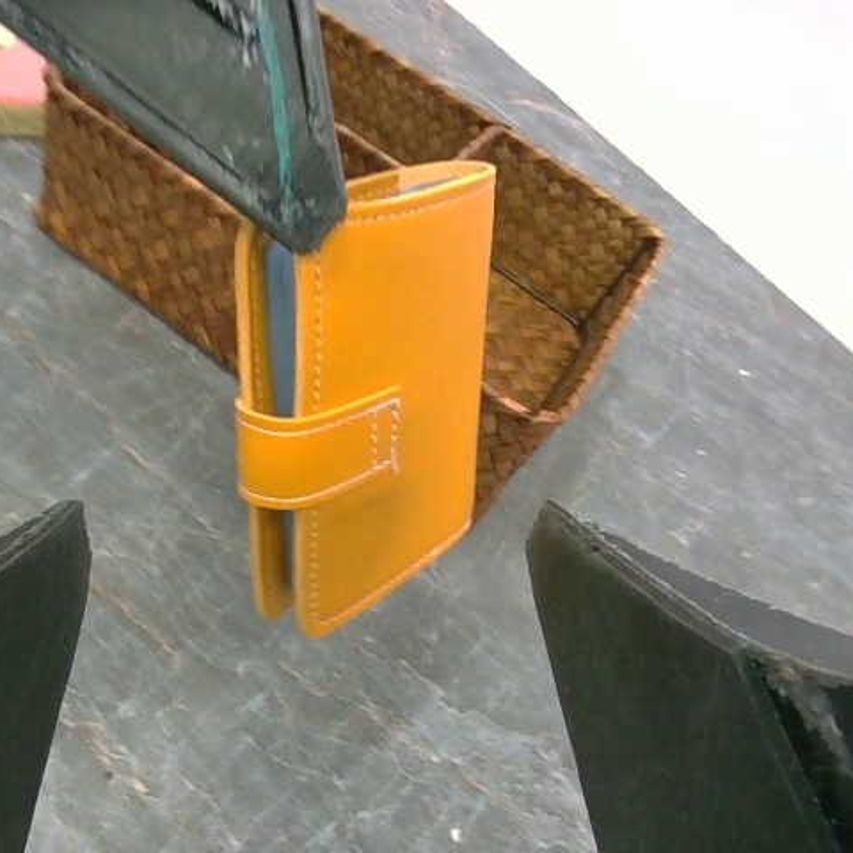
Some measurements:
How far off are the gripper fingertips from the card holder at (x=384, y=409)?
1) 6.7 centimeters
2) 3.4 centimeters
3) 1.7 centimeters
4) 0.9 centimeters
2) 3.4 centimeters
